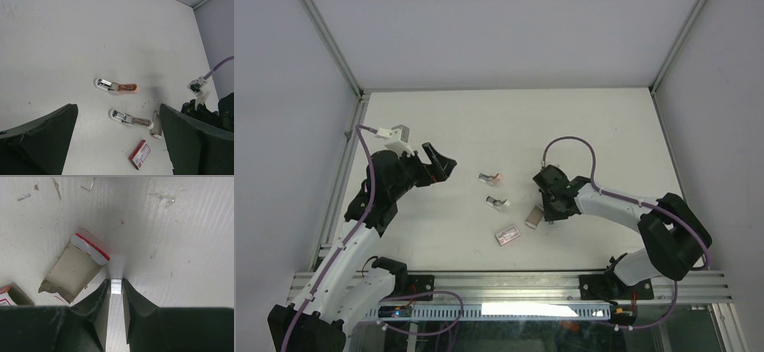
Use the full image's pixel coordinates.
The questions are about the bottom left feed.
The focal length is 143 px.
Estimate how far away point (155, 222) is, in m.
0.12
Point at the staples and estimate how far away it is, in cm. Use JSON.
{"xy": [116, 287], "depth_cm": 15.4}
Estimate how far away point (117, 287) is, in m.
0.15
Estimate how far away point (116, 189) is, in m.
0.11
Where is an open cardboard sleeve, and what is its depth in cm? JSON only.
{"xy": [75, 268], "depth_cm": 14.4}
